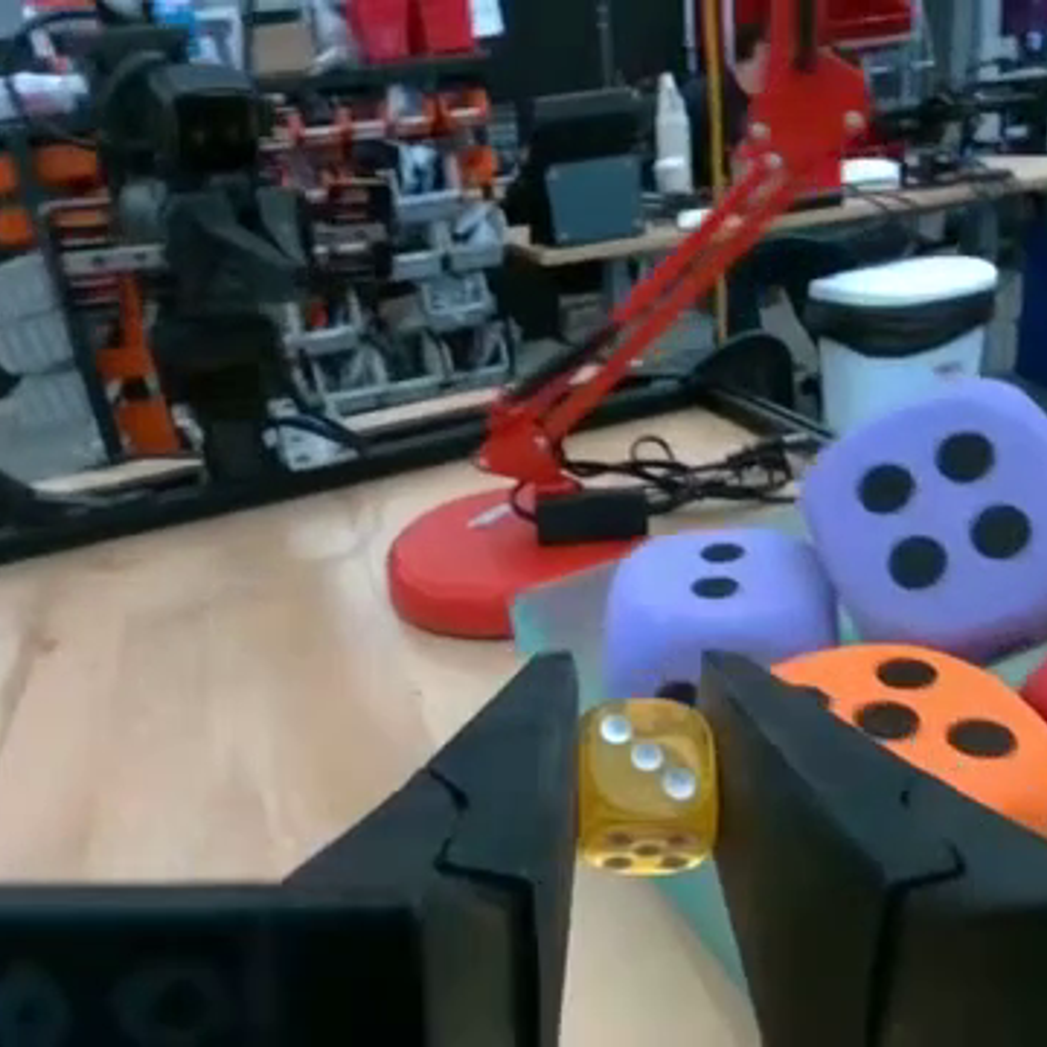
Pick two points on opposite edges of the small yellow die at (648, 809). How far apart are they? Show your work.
Real size ≈ 1.8 cm
Edges: (648, 699), (648, 873)
Size in pixels = 873 - 699 = 174 px
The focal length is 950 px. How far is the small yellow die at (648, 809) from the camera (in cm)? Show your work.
Distance = focal length · real size / size in pixels = 950 · 1.8 / 174 = 9.8 cm
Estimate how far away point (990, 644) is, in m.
0.27
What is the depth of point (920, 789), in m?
0.07
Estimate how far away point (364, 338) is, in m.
2.17
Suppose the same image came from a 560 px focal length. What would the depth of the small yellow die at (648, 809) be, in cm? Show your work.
Distance = focal length · real size / size in pixels = 560 · 1.8 / 174 = 5.8 cm
